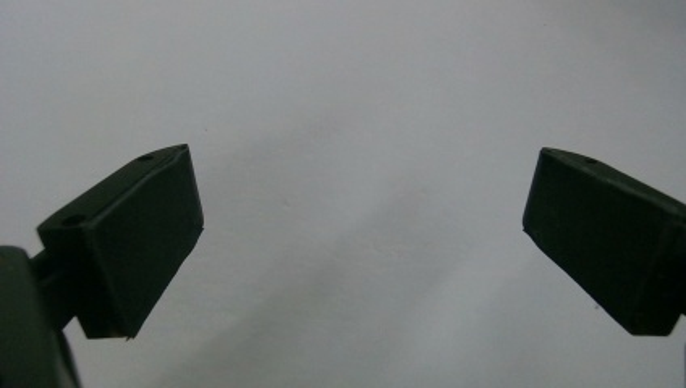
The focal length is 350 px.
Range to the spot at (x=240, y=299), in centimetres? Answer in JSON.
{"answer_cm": 14.6}
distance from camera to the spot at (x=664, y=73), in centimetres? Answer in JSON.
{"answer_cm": 23.9}
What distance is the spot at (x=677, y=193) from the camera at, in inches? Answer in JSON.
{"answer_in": 7.5}
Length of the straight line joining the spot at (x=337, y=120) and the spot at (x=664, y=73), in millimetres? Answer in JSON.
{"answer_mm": 231}
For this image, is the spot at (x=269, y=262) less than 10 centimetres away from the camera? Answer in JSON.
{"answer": false}
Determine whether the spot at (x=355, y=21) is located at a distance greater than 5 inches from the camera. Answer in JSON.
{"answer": true}
